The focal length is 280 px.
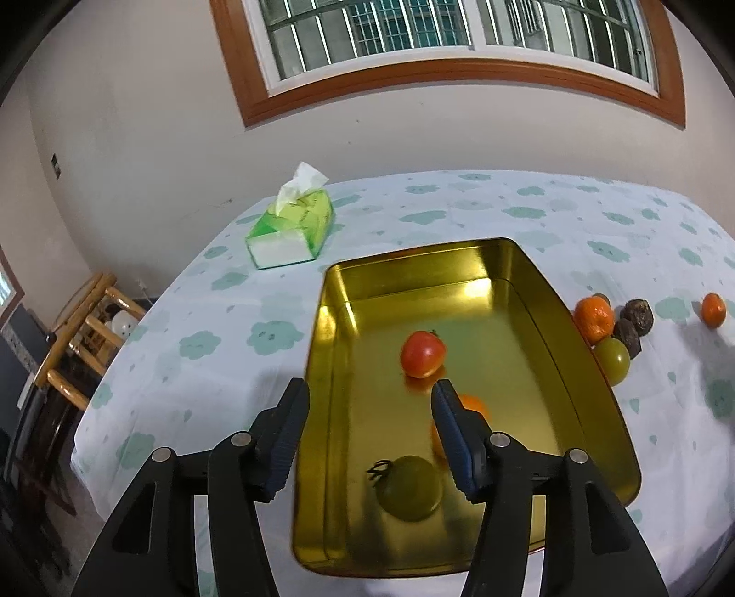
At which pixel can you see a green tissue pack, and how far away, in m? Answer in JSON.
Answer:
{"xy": [295, 229], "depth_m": 0.338}

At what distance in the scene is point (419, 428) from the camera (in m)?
0.176

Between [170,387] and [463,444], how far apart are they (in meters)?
0.300

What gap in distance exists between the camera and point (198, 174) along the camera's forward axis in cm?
86.3

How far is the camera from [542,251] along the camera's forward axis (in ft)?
0.936

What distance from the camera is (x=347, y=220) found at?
0.434m

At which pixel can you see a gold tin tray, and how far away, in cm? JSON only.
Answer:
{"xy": [570, 330], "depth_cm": 15.4}

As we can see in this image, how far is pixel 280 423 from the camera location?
8.3cm

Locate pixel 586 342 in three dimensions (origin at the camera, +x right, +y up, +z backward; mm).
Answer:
(134, -19, -135)

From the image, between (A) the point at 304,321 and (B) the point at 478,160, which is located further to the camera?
(B) the point at 478,160

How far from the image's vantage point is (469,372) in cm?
19.8

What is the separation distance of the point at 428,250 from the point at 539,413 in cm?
16.4

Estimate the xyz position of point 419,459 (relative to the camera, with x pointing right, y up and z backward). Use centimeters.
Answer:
(2.7, -8.0, -13.6)

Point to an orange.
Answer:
(475,407)

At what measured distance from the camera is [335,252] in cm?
36.7

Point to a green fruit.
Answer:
[613,357]

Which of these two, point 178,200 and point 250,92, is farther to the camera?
point 178,200

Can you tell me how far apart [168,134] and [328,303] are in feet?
3.750

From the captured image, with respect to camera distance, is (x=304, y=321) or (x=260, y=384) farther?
(x=304, y=321)

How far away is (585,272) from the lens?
245 millimetres

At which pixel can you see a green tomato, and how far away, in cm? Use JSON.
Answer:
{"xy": [410, 486], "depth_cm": 12.3}

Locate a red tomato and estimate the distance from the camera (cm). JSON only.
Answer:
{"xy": [423, 353], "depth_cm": 19.2}

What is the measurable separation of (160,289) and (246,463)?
188.1 centimetres
